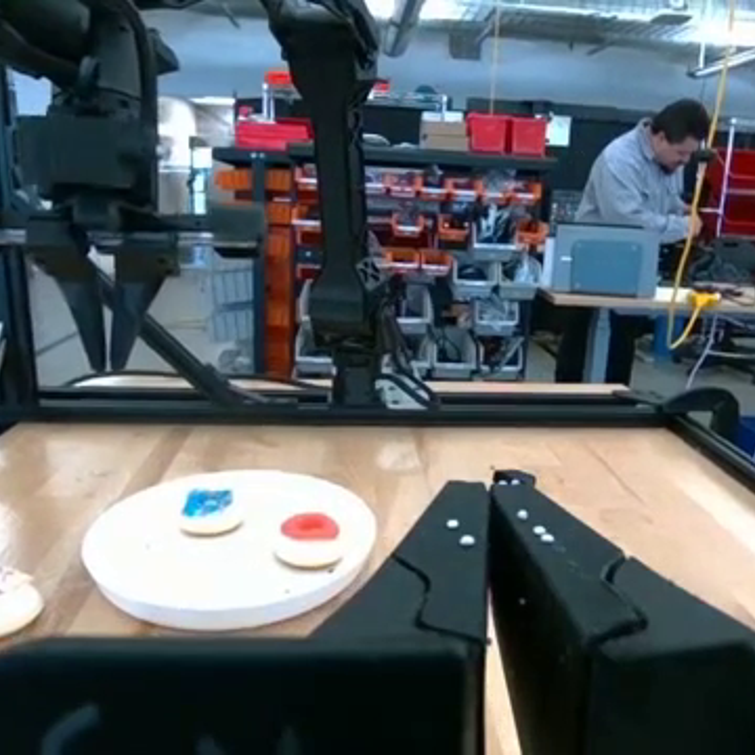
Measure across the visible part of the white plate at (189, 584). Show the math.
Real span ≈ 18.1 cm
Edge pixels: (85, 562), (373, 539)
Span in pixels = √((373 - 85)² + (562 - 539)²) = 289 px
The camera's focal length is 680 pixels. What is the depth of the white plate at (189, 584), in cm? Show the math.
Depth = focal length × real span / span in pixels = 680 × 18.1 / 289 = 42.6 cm
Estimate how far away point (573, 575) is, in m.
0.071
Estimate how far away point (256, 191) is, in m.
2.506
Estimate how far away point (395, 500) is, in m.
0.570
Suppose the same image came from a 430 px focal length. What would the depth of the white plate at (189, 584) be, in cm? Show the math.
Depth = focal length × real span / span in pixels = 430 × 18.1 / 289 = 26.9 cm
